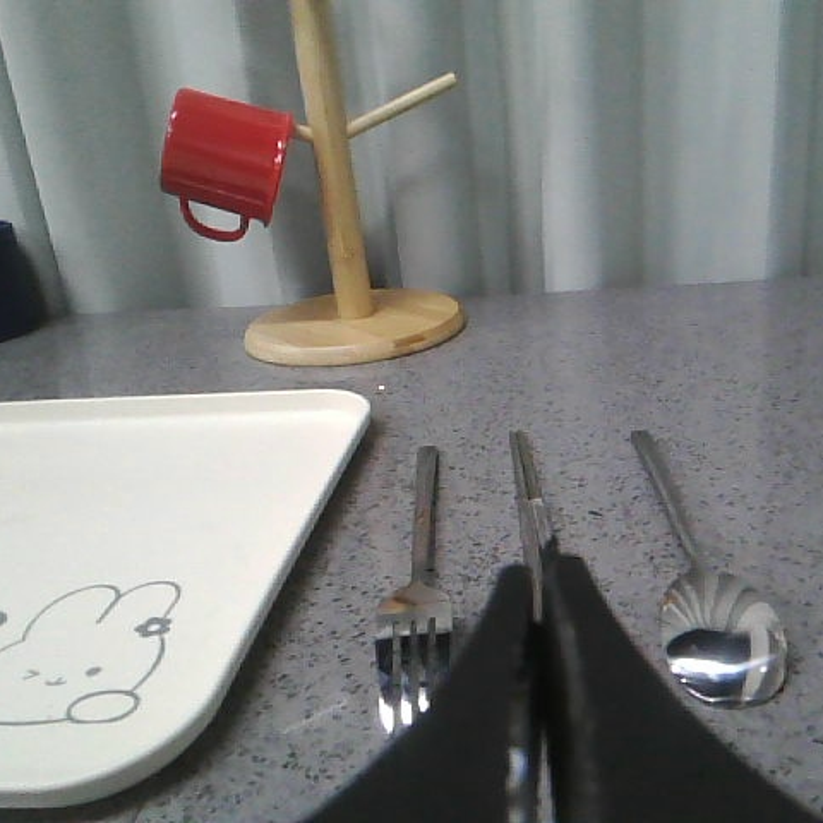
Using the camera on the wrist, should the hand be nudged up or down to point right at the spoon? Format: JSON
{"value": "down"}
Which way is the spoon from the fingertips, left or right, and how far? In metres, please. Format: JSON Positive means right.
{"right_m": 0.054}
Am I, at my fingertips, closer than 0.06 m to the fork? Format: JSON
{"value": false}
Is the white plate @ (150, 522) leftward or rightward of the gripper? Format: JSON
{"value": "left"}
